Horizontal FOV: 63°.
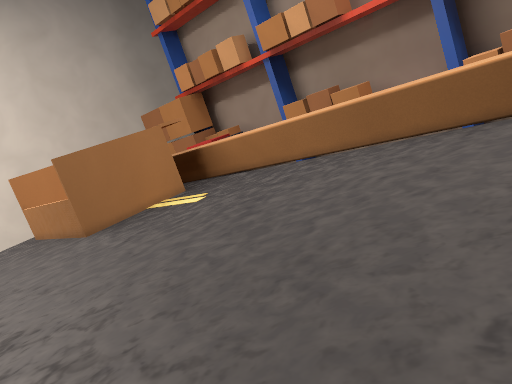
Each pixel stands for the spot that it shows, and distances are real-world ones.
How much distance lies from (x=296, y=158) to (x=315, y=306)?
120.1 cm

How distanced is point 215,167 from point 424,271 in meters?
1.601

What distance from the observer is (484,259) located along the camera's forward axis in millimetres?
474

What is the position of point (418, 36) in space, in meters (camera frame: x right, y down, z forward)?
(0.976, -0.934, 2.523)

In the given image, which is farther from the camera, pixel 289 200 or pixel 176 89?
pixel 176 89

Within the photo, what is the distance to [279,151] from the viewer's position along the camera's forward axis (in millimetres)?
1716

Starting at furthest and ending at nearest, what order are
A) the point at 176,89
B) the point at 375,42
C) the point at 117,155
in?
the point at 176,89 > the point at 375,42 > the point at 117,155

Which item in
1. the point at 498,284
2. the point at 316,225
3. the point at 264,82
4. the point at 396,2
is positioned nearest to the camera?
the point at 498,284

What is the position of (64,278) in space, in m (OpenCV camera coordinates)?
(-0.493, 0.223, 1.082)

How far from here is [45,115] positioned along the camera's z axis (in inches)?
155.01

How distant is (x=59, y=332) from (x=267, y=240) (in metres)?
0.396

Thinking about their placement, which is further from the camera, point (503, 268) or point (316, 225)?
point (316, 225)

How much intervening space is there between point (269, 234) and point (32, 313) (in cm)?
52.2

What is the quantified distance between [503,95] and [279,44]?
2.021 m

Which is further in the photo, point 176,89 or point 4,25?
point 176,89

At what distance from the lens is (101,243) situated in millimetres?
1383

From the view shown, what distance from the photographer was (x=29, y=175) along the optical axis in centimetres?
208.9

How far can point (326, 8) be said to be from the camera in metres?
2.560

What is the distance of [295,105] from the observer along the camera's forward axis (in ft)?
9.774

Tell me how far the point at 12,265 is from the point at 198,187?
2.591 ft

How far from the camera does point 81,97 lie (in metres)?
4.186

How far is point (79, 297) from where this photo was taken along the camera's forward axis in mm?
872

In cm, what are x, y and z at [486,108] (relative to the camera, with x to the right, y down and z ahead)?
(63.1, -22.9, 115.0)
